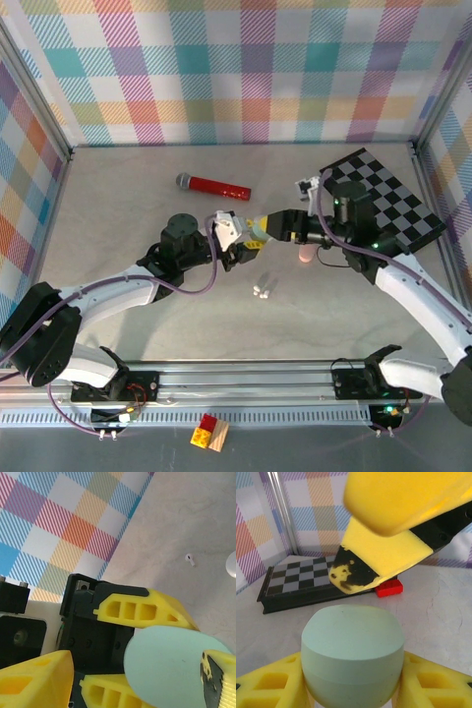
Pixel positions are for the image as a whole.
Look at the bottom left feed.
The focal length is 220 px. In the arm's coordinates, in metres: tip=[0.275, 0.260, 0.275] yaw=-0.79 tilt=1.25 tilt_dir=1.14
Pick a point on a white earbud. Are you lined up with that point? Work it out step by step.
White earbud: pixel (190, 559)
Where the gripper would land, going straight down: (175, 672)
Gap right in the image ≈ -0.101 m (measured parallel to the ground, though from here the point appears right of the landing spot)
Gap up in the image ≈ 0.269 m
Image right, in the arm's axes = (cos(yaw), sin(yaw)) = (cos(-0.79), sin(-0.79)) = (0.704, -0.710)
Image up, in the arm's axes = (-sin(yaw), cos(yaw)) = (0.710, 0.704)
Move = gap right · image right + gap up · image up = -0.101 · (0.704, -0.710) + 0.269 · (0.710, 0.704) = (0.120, 0.261) m
New position = tip + move = (0.275, 0.260) + (0.120, 0.261) = (0.395, 0.521) m
Distance to move = √(0.120² + 0.261²) = 0.287 m
Lined up (within 0.02 m)? 0.287 ≥ 0.02, so no
